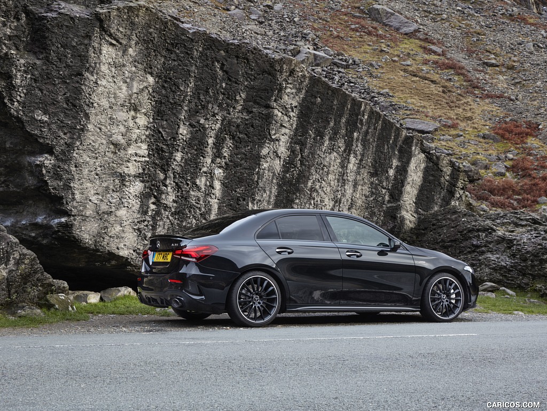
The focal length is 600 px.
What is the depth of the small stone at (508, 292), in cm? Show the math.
Endpoints: (499, 287), (516, 296)
True span ~ 42.1 cm
Span in pixels = sqrt((516 - 499)**2 + (296 - 287)**2) = 19 px
Distance from the camera = focal length * true span / span in pixels = 600 * 42.1 / 19 = 1329.5 cm
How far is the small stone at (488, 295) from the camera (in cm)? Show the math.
Endpoints: (478, 292), (495, 295)
True span ~ 38.7 cm
Span in pixels = sqrt((495 - 478)**2 + (295 - 292)**2) = 17 px
Distance from the camera = focal length * true span / span in pixels = 600 * 38.7 / 17 = 1365.9 cm
